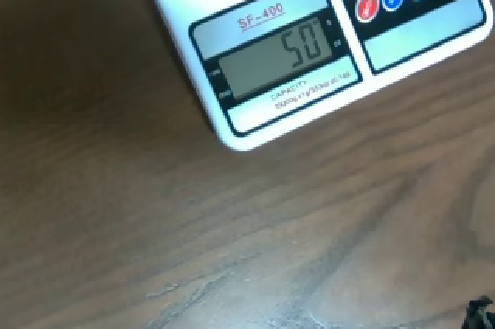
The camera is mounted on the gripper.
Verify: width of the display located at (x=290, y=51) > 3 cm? No
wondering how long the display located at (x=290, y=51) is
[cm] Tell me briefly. About 5.0 cm, I think.
